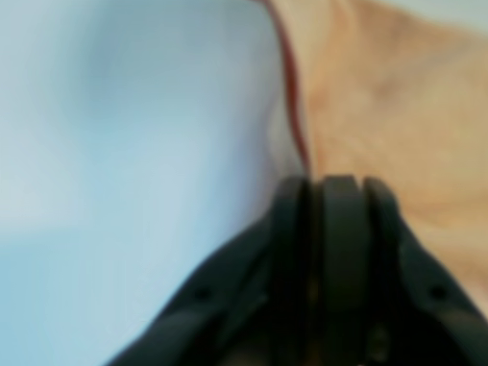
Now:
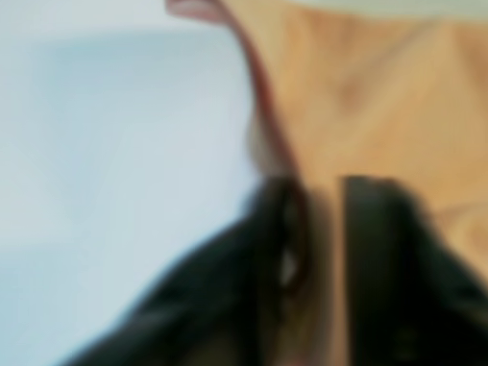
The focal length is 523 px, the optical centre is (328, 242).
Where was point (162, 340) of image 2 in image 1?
on the gripper
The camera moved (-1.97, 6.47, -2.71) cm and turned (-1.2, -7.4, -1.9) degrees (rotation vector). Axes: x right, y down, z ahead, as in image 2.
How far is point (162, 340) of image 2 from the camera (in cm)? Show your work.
Match in image 1: it moves with the camera, so can't triangulate
Depth by eye: about 7.5 cm
